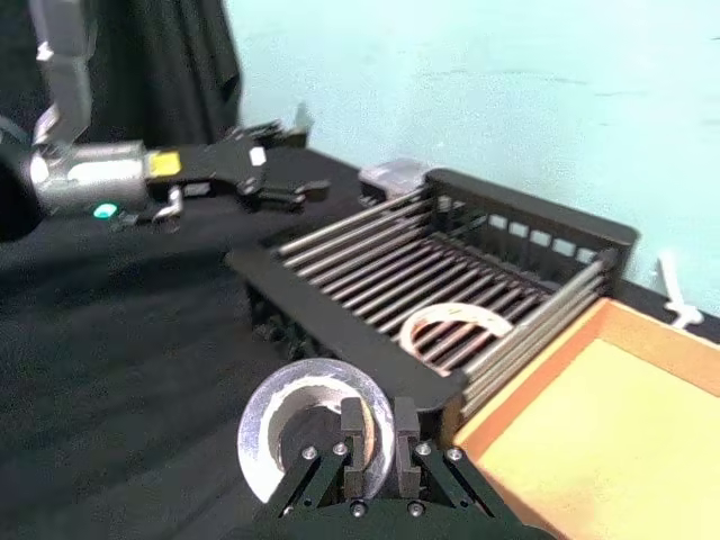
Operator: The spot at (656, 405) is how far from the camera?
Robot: ~0.316 m
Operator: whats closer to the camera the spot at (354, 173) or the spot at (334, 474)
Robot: the spot at (334, 474)
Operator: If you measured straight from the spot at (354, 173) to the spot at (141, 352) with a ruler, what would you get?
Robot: ~0.452 m
